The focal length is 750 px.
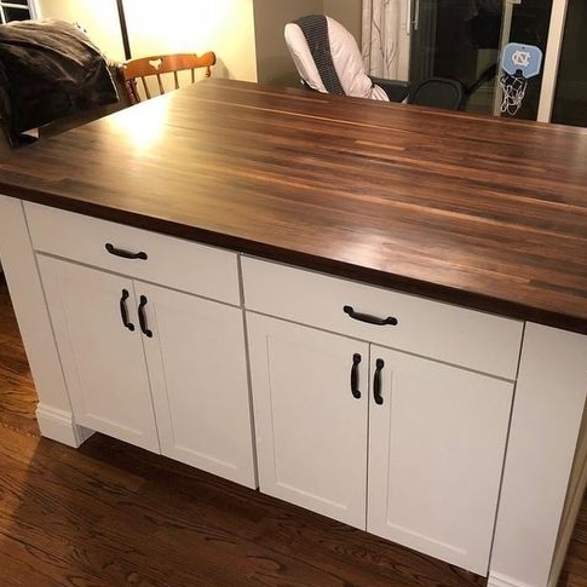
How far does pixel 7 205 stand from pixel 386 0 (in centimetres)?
278

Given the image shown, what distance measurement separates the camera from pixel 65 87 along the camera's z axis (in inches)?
135

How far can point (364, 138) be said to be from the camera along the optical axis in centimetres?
218

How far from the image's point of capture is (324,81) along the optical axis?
11.6 feet

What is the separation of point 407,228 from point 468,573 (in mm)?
949

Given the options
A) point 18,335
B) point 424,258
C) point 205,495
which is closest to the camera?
point 424,258

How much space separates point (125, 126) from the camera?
2296 mm

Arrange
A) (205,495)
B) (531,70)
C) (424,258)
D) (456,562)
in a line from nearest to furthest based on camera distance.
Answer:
1. (424,258)
2. (456,562)
3. (205,495)
4. (531,70)

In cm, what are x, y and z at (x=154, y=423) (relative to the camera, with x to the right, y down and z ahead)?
(-40, 37, 218)

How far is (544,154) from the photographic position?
2.02 meters

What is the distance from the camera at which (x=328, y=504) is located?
1964 millimetres

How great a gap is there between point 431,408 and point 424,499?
283 millimetres

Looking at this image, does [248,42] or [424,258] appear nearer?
[424,258]

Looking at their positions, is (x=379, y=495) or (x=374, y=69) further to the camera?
(x=374, y=69)

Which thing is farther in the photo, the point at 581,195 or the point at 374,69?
the point at 374,69

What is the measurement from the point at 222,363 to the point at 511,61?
9.54 feet

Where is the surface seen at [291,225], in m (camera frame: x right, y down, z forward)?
(0.00, -0.15, 1.66)

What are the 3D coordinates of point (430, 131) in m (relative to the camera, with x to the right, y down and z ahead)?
(0.41, -0.49, 2.24)

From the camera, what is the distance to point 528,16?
397cm

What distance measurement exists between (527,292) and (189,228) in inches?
29.1

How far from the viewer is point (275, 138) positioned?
2177 millimetres

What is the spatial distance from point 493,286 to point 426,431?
17.5 inches

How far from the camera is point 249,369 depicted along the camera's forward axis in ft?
6.20
